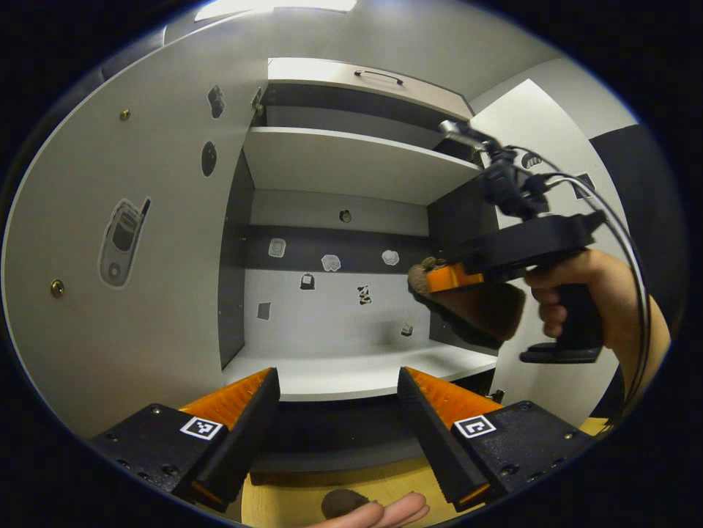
The range from the camera to the point at (234,302) is 40.6 cm.
Out of the point at (181,170) and the point at (350,330), the one further from the camera is the point at (350,330).
The point at (266,246) lies at a distance from the point at (500,123) of about 61.5 cm.
The point at (250,328) is farther from the camera than the point at (500,123) by 16.5 cm.
The actual distance between the point at (350,330) and the point at (181,170) is close to 51.6 cm.
